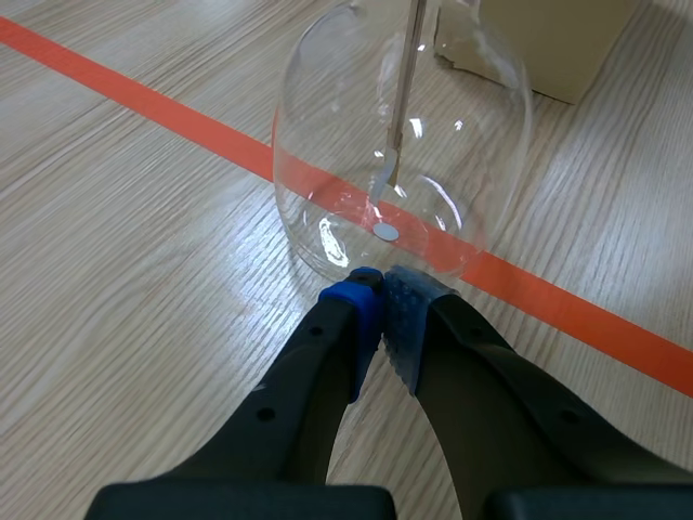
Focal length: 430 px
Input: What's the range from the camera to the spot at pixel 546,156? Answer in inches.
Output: 9.2 in
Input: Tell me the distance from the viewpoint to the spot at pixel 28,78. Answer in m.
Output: 0.254 m
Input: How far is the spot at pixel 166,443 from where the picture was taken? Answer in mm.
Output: 148 mm
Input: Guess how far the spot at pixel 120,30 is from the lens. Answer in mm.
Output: 284 mm
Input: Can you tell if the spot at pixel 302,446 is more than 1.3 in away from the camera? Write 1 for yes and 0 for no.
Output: 1
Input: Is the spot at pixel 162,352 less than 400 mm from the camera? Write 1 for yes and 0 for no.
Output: 1
